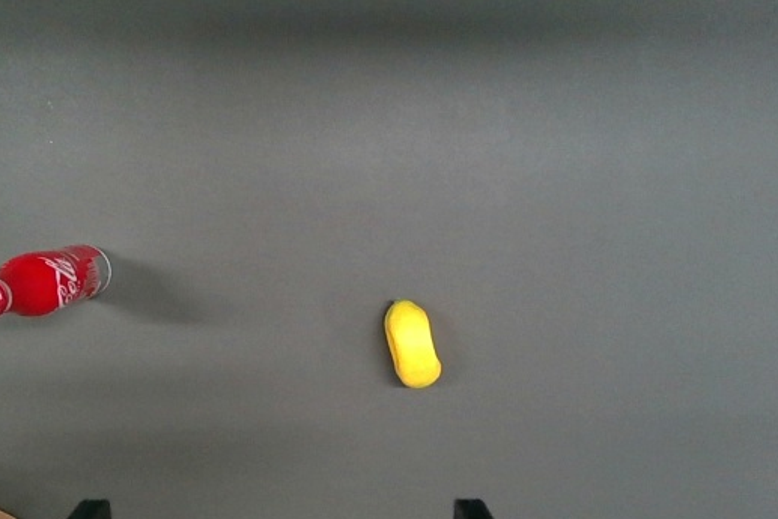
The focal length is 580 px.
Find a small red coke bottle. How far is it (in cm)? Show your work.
Pixel: (39, 282)
Opposite edges: (26, 255), (41, 315)
Span in pixels = sqrt((41 - 26)^2 + (315 - 255)^2) = 62 px
Physical span: about 4.9 cm
Distance from the camera = focal length * physical span / span in pixels = 580 * 4.9 / 62 = 45.8 cm
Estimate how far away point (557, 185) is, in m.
0.558
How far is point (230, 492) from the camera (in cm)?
61.2
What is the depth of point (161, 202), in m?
0.560
